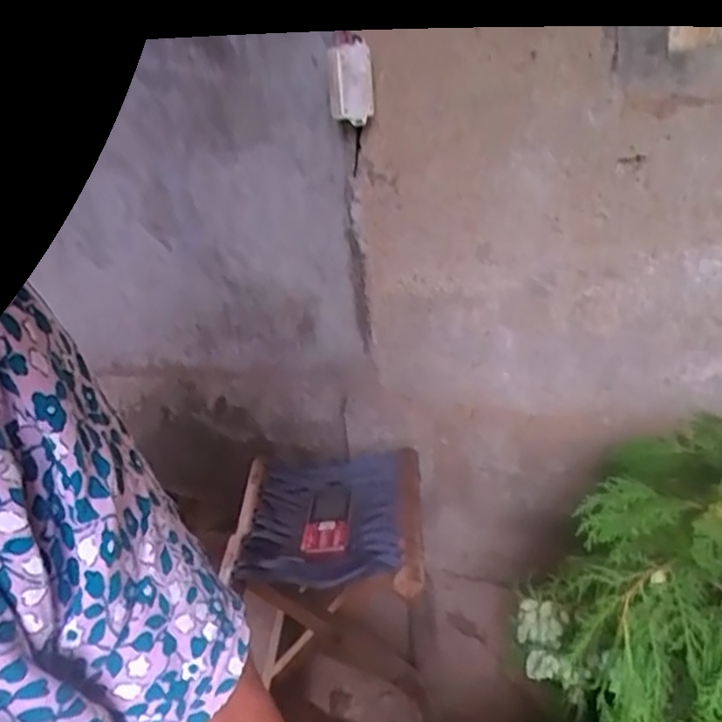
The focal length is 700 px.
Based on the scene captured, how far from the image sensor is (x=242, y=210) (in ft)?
3.583

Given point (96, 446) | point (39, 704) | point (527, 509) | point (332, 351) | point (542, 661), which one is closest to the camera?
point (39, 704)

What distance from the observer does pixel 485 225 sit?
97.8cm

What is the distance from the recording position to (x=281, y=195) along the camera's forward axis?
41.86 inches

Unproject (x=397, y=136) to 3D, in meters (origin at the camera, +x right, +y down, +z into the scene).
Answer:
(0.052, -0.320, 0.994)

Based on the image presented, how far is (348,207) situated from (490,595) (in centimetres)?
61.0

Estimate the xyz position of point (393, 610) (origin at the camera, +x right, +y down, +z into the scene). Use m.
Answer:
(0.047, 0.360, 1.005)

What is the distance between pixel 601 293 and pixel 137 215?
763 millimetres

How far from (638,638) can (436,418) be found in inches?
22.40

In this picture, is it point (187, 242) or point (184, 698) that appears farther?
point (187, 242)

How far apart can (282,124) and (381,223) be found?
0.206m

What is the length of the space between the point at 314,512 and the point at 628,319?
1.624ft

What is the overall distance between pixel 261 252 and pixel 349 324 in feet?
0.599

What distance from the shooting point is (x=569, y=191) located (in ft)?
2.998

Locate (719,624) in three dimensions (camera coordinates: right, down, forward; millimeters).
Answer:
(262, 192, 509)

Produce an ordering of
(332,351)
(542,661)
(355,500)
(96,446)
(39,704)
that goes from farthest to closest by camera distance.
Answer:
(332,351)
(355,500)
(542,661)
(96,446)
(39,704)

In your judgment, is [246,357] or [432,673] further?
[246,357]

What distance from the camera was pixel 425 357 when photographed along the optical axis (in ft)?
3.470

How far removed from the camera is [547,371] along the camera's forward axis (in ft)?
3.344

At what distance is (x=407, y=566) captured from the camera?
2.450ft

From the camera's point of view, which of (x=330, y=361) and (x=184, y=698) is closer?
(x=184, y=698)

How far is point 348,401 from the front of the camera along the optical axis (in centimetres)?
112.7

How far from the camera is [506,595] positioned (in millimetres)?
1027
